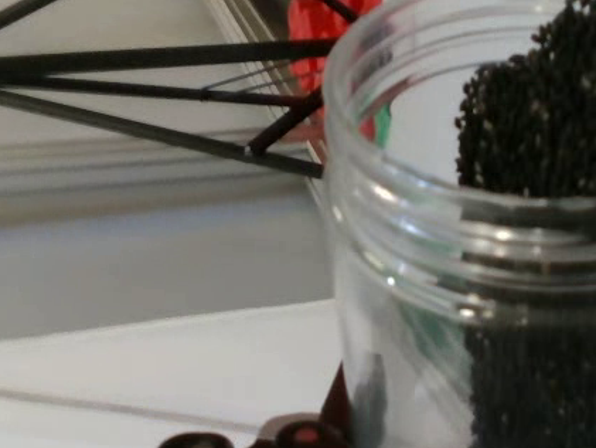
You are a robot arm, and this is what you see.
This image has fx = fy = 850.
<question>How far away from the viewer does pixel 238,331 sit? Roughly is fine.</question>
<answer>92 cm from the camera.</answer>
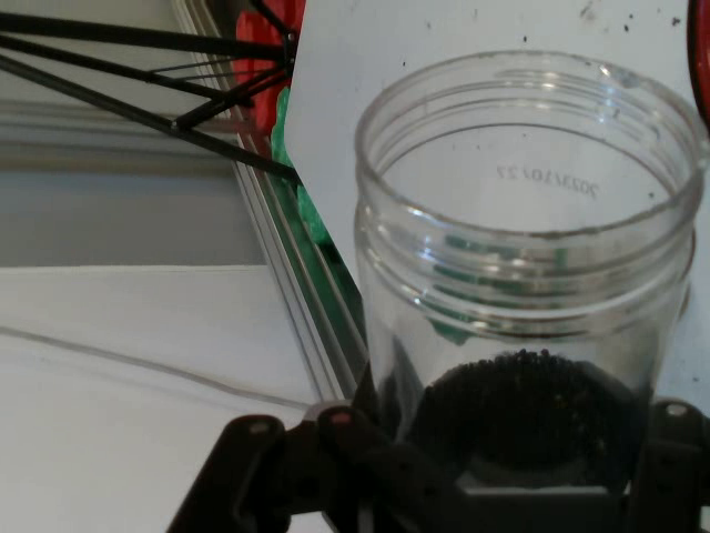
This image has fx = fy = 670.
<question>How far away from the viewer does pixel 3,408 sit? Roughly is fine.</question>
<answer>66 cm from the camera.</answer>
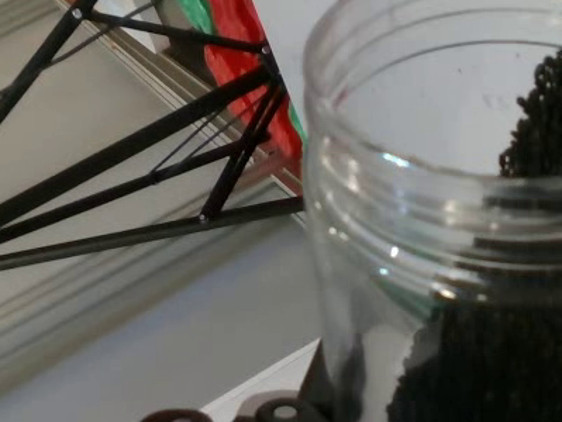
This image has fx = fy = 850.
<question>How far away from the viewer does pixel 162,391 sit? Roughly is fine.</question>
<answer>95 cm from the camera.</answer>
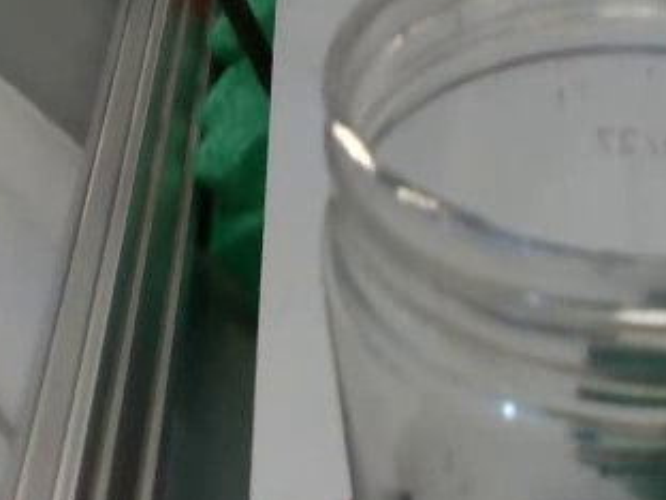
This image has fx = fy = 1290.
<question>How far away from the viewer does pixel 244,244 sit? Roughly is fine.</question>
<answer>84 cm from the camera.</answer>
